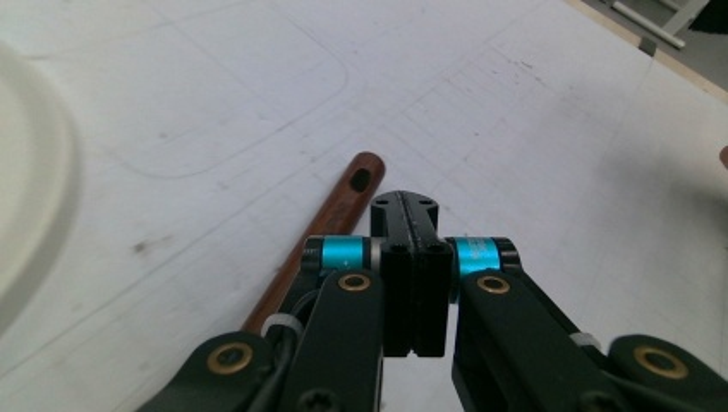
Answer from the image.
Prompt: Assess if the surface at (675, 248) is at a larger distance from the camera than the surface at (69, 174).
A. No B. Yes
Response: B

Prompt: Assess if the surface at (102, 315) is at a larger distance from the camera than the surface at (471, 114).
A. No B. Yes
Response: A

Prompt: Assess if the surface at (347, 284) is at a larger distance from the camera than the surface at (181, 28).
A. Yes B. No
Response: B

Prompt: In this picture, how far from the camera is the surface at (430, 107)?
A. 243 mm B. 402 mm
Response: A

